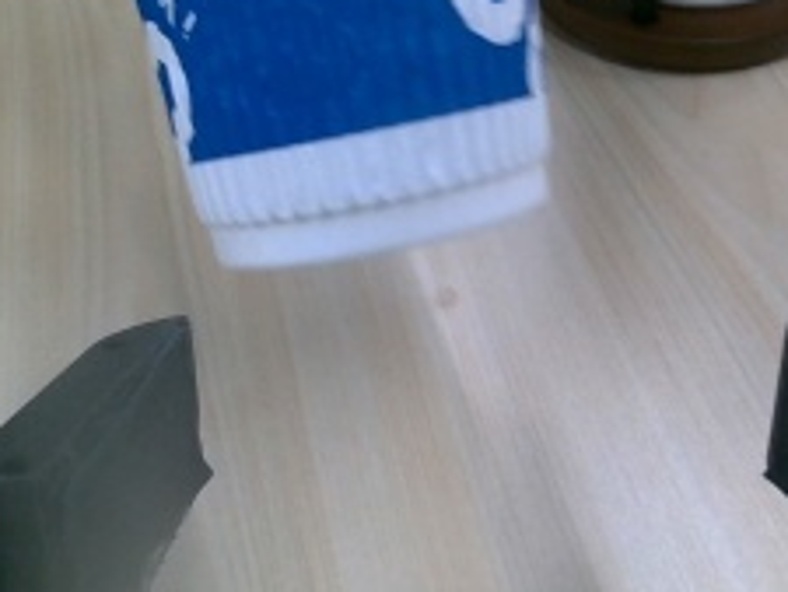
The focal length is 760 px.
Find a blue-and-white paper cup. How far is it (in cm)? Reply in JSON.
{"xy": [341, 15], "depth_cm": 10.1}
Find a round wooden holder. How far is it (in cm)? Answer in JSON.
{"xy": [744, 36], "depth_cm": 22.2}
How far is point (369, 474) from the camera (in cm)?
17.8
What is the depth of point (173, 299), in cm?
21.0
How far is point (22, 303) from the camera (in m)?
0.214
